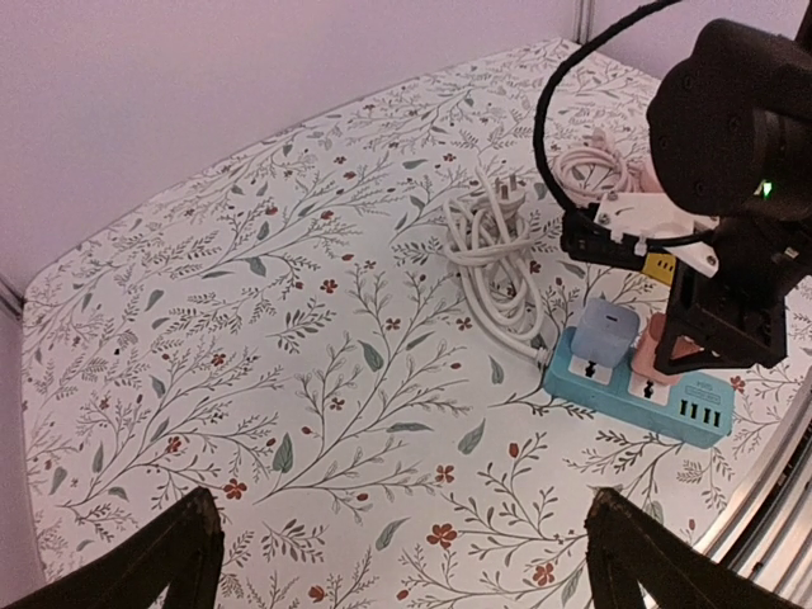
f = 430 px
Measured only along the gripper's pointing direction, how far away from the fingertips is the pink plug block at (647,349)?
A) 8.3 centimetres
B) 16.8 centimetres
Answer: B
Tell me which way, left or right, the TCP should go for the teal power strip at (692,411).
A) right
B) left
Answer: A
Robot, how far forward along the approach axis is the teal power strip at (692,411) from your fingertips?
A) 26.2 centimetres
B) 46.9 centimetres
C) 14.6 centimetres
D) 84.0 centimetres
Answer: C
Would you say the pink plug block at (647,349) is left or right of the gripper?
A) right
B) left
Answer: A
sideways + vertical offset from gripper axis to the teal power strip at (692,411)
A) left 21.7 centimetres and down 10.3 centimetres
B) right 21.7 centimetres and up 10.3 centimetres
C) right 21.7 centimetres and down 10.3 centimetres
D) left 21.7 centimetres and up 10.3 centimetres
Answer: C
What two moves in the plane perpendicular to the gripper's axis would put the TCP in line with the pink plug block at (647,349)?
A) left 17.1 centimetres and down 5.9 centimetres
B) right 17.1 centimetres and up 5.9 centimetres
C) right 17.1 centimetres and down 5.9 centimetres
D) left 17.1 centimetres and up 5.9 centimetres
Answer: C
